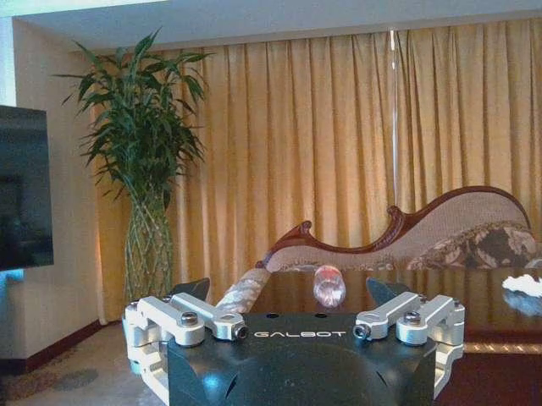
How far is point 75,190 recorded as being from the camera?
102.99 inches

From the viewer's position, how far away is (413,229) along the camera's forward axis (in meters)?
2.098

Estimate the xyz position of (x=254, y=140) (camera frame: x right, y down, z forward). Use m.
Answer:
(-0.150, -0.542, 2.731)

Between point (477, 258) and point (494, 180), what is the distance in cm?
108.1

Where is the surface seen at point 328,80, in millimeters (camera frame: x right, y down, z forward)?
(444, -1015, 2668)

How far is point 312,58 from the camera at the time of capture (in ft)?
8.795

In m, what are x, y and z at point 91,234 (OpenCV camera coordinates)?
(-1.522, 0.234, 2.788)

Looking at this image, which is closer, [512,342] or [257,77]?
[512,342]

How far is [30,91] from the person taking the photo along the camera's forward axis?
7.273 ft

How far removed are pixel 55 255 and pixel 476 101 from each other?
3.372 meters

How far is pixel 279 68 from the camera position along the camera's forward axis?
8.883ft

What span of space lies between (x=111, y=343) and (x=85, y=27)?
7.510ft

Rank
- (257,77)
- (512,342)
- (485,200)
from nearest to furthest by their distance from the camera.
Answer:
(512,342), (485,200), (257,77)

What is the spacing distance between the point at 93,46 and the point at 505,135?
326.5cm

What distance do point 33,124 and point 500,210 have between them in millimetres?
2851

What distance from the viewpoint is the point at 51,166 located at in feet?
7.802

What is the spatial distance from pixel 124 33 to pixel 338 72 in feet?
5.354

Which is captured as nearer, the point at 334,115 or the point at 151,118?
the point at 151,118

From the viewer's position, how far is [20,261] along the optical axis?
6.240ft

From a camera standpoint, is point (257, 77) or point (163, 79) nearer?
point (163, 79)

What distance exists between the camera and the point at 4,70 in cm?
210.8

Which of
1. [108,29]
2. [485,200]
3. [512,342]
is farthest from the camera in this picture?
[108,29]

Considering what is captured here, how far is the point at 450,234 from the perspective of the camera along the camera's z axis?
198.1cm
